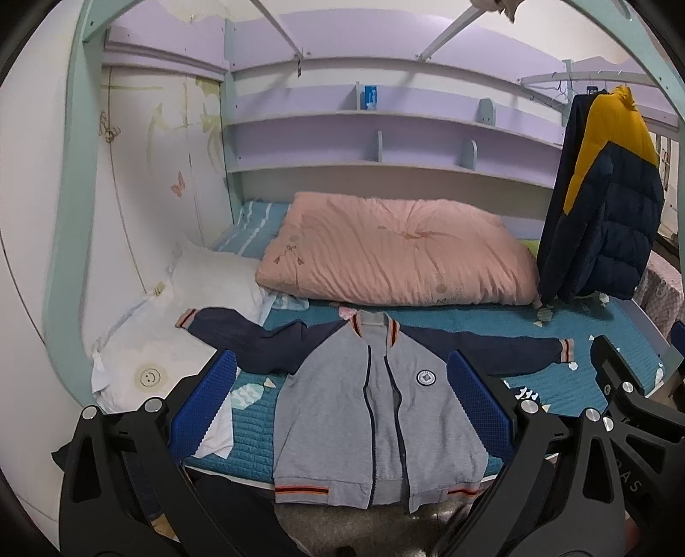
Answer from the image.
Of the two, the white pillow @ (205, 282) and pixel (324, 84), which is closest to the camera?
The white pillow @ (205, 282)
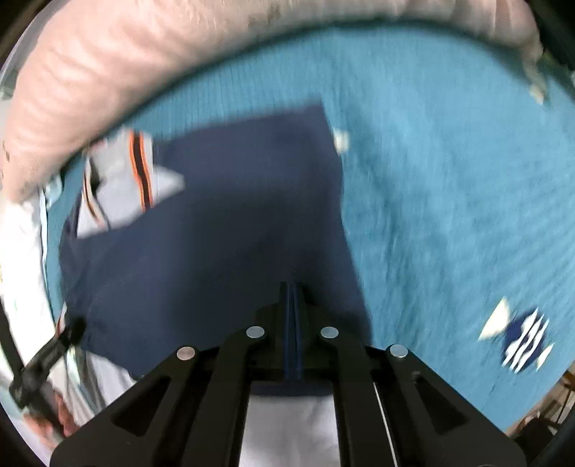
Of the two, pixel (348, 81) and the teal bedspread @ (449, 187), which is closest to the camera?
The teal bedspread @ (449, 187)
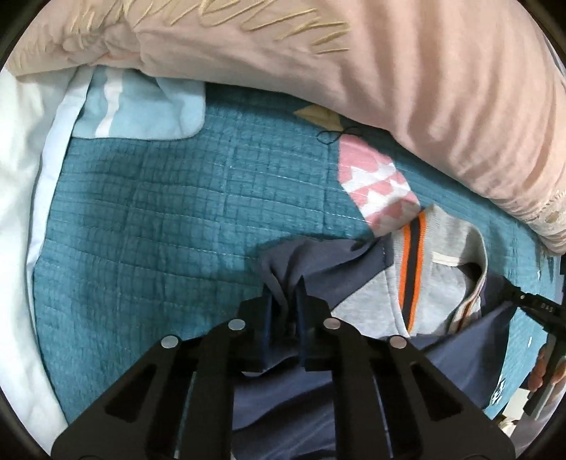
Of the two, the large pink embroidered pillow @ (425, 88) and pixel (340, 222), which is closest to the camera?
The large pink embroidered pillow @ (425, 88)
